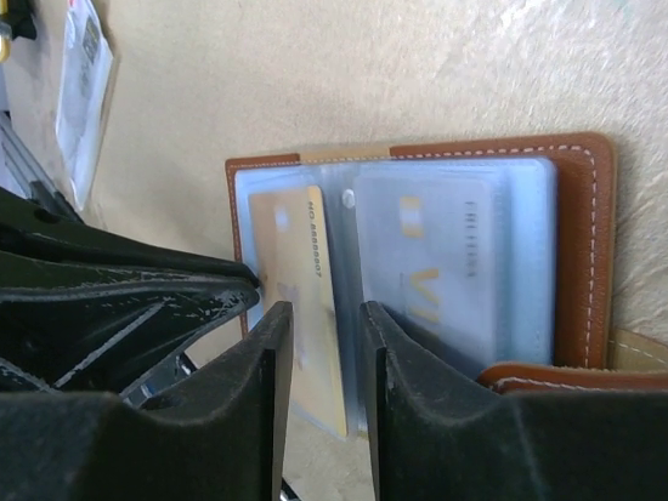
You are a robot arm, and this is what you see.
From where this photo was taken, how far away is the spot at (452,476)? (in cm) No need to be exact. Write numbers in words. -> five centimetres
I want to know how far the spot at (640,214) is from the camera. (in cm) No need to be exact. Write numbers in words. -> ten centimetres
Less than 20 centimetres from the camera: is that where the spot at (283,232) is? -> yes
Distance of the spot at (179,83) from the lens? (in cm) No need to be exact. Write numbers in words. -> twenty-four centimetres
What distance is the spot at (589,143) from the camera at? (in cm) No need to be exact. Write numbers in words. -> ten centimetres
